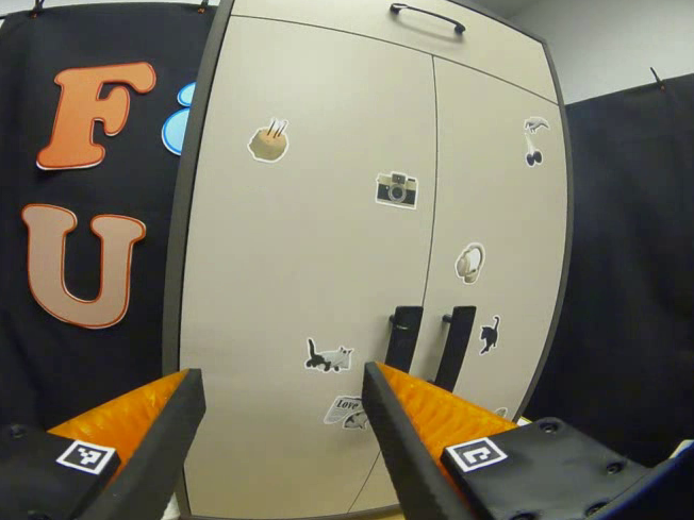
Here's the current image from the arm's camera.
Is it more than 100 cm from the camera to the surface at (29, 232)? no
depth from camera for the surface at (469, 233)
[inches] Roughly 14.9 in.
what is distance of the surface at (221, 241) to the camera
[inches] It's roughly 11.8 in from the lens.
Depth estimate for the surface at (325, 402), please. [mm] 349 mm or so.
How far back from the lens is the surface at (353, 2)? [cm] It's 32.3 cm away.
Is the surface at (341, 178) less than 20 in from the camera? yes
